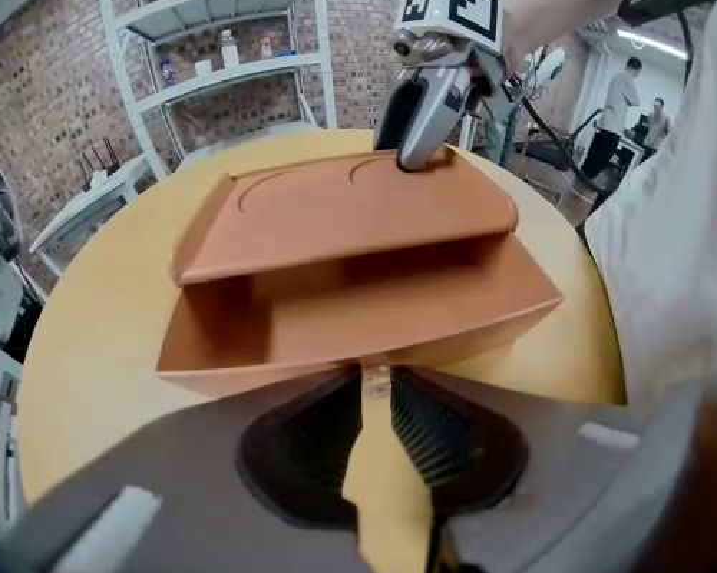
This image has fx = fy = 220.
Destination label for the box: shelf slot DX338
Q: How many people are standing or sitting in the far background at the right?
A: There are two people in the far background at the right.
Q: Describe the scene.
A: An open orange-brown box with a drawer-like compartment sits on a round yellow table, with one gripper close to its front edge and another gripper touching its top at the back. Behind it are a brick wall and white metal shelves holding a few bottles and a cup. People can be seen in the background on the right.
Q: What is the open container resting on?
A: A round yellow table.
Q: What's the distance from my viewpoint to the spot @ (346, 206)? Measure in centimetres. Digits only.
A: 15.3
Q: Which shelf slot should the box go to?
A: Slot DX338.
